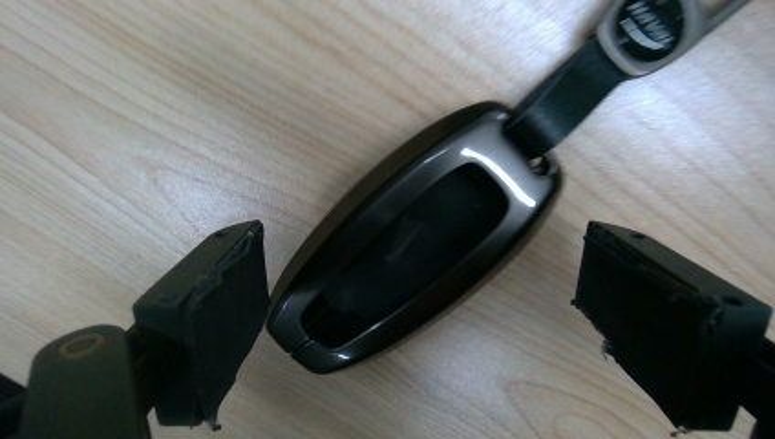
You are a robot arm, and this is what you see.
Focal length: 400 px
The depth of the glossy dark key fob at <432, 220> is 98 mm.
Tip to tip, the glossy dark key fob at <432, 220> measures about 80 mm.
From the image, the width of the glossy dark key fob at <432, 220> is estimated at 38 mm.
